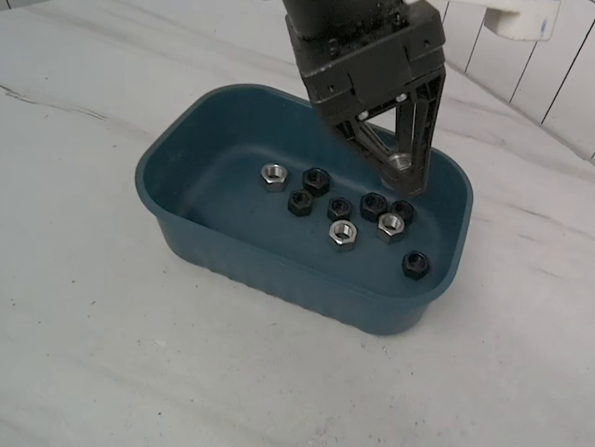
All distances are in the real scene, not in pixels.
The Euclidean distance from pixel (76, 180) to pixel (220, 142) measures 12.2 centimetres.
In this image, the depth of pixel (76, 180) is roughly 45.6 centimetres.
Going straight from pixel (205, 222) to pixel (557, 289) covers 32.2 centimetres.
In this photo, of pixel (83, 217) and pixel (197, 333), the more distant one is pixel (83, 217).
A straight line from pixel (197, 333) to pixel (577, 280) would be 33.8 centimetres long.
The distance from the camera to pixel (220, 142) exceeds that to pixel (557, 289) by 6.5 centimetres.
